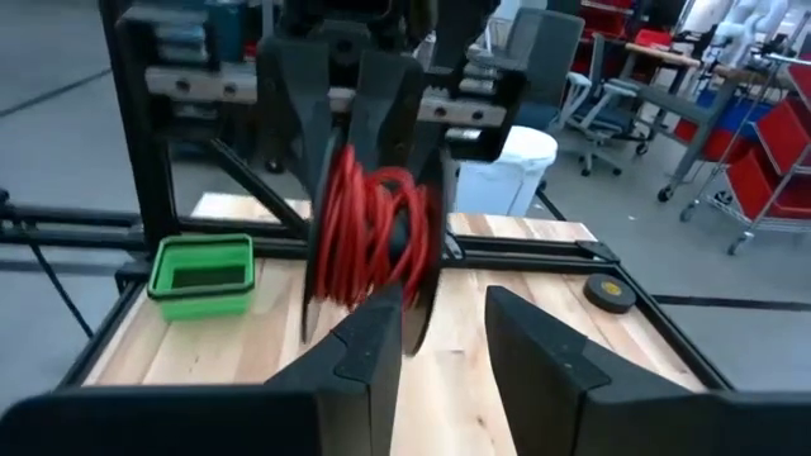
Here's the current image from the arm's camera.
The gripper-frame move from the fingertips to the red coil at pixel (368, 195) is 2 centimetres to the left, 2 centimetres up and 4 centimetres forward.
